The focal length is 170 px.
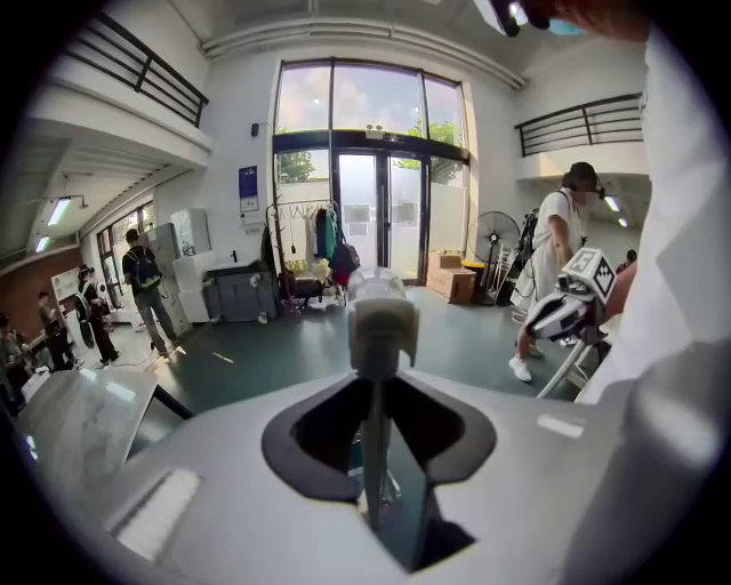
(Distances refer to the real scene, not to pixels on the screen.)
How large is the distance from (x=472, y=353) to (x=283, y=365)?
67.92 inches

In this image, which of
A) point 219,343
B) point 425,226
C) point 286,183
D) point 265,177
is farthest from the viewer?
point 425,226

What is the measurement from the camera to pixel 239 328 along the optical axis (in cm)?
188.6

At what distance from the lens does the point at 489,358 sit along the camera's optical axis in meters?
1.336

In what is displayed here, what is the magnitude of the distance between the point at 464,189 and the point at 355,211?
2.108m

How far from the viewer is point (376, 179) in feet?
8.047

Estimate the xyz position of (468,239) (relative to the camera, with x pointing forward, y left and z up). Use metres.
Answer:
(2.968, -1.943, 1.028)

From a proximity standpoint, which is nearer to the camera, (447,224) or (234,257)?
(234,257)

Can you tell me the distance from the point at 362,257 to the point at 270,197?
5.619ft

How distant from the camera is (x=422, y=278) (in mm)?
3112

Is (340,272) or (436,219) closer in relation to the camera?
(340,272)

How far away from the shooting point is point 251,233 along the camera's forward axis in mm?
2123

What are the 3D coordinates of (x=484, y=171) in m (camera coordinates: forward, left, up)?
(2.315, -2.056, 2.130)

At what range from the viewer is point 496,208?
2.545 m

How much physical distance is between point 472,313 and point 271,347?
2.494m

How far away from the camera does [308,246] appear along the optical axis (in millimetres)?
2120

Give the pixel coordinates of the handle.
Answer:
(379, 331)

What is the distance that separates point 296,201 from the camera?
2264 millimetres
